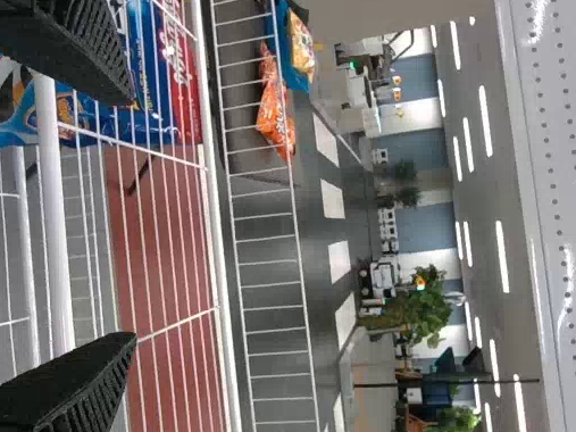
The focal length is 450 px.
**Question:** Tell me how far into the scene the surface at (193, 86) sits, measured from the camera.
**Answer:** Approx. 55.0 centimeters.

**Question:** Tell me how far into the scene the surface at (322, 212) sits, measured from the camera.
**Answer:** Approx. 569.2 centimeters.

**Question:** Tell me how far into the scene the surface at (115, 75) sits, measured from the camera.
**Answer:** Approx. 14.8 centimeters.

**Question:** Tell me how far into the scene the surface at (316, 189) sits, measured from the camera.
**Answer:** Approx. 558.8 centimeters.

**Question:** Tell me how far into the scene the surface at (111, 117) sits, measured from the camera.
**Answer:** Approx. 47.3 centimeters.

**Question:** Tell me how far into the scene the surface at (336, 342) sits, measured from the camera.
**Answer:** Approx. 559.8 centimeters.

